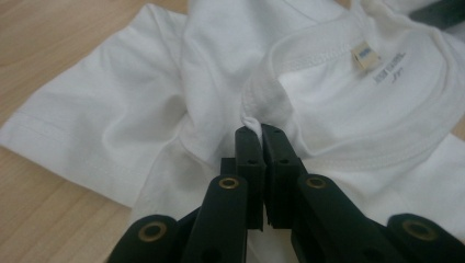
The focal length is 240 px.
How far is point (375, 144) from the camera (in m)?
0.123
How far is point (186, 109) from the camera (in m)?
0.134
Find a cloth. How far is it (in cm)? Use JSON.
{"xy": [128, 124], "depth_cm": 11.9}
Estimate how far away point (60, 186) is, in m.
0.119
